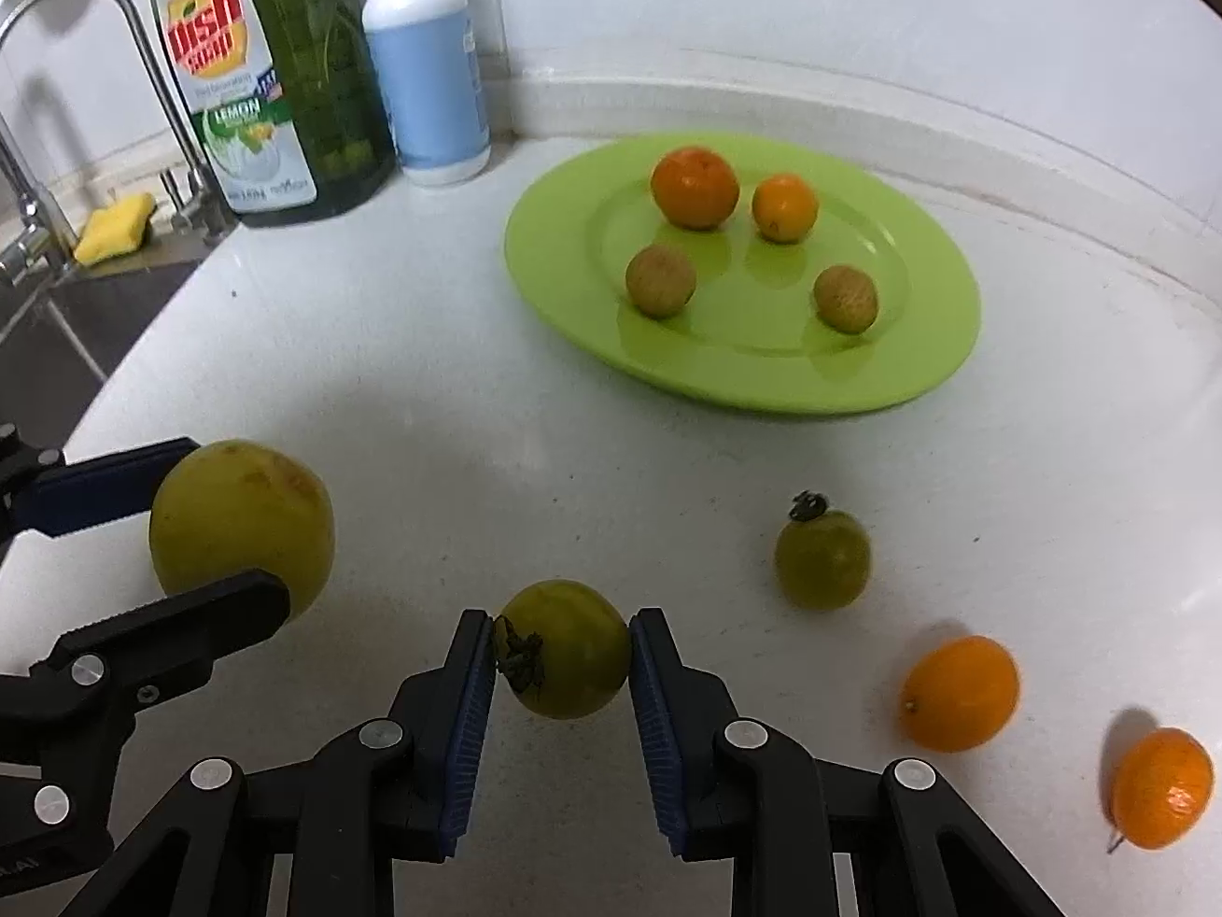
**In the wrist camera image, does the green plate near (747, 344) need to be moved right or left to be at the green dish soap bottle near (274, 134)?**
left

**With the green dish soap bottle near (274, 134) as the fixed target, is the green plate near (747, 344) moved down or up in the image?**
up

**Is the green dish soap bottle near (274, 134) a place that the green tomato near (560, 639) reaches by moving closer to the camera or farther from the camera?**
farther

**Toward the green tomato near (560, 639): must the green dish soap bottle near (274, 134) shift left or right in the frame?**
right

